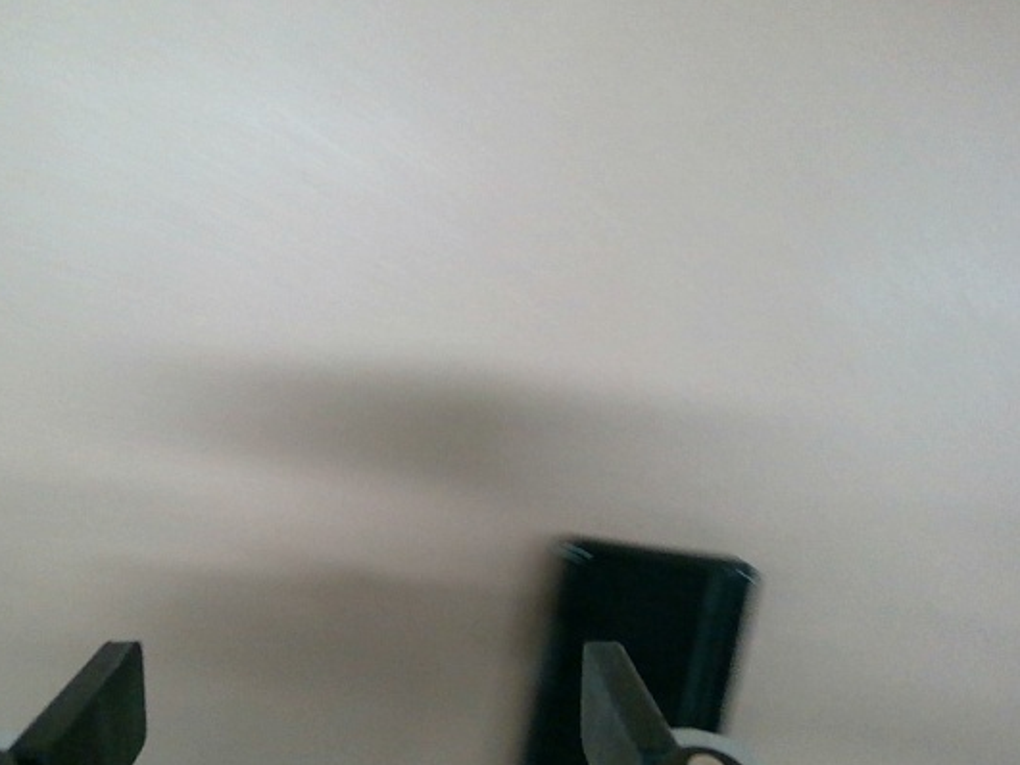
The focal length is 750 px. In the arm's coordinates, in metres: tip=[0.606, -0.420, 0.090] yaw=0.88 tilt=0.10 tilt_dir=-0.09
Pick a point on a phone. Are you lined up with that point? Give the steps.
Phone: at (654, 648)
Going straight down, the gripper lands at: (365, 509)
Gap right in the image: about 0.102 m
Gap up in the image: about -0.052 m
Image right, in the arm's axes = (cos(yaw), sin(yaw)) = (cos(0.88), sin(0.88)) = (0.637, 0.771)
Image up, in the arm's axes = (-sin(yaw), cos(yaw)) = (-0.771, 0.637)
Move = gap right * image right + gap up * image up = 0.102 * (0.637, 0.771) + (-0.052) * (-0.771, 0.637) = (0.105, 0.046) m
Target = tip + move = (0.606, -0.420) + (0.105, 0.046) = (0.711, -0.374) m
Distance to move = sqrt(0.105^2 + 0.046^2) = 0.115 m
Lined up (within 0.02 m)? 0.115 >= 0.02, so no
